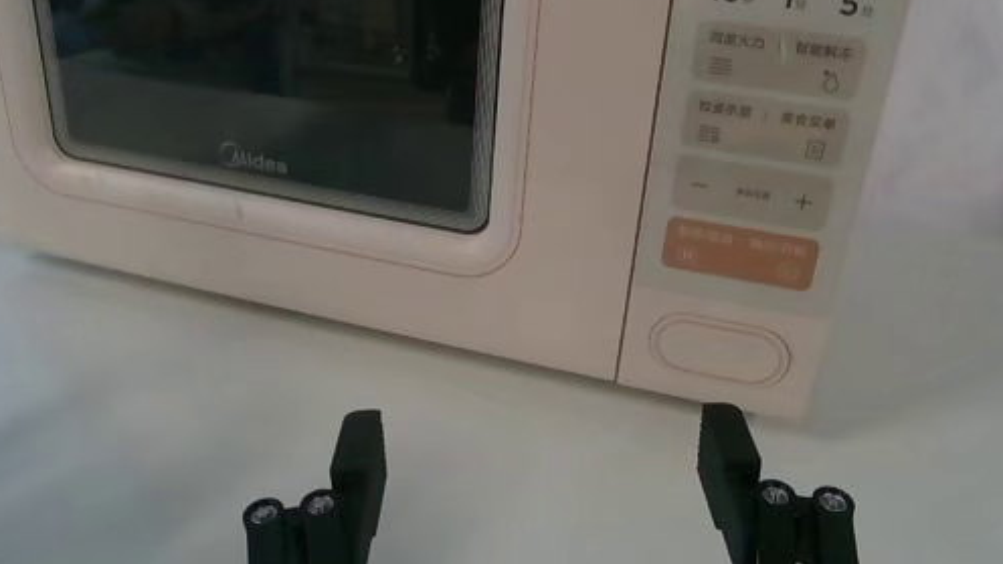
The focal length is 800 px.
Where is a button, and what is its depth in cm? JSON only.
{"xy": [696, 247], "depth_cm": 31.9}
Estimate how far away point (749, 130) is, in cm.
29.7
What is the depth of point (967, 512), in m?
0.316
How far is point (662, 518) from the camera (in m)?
0.301
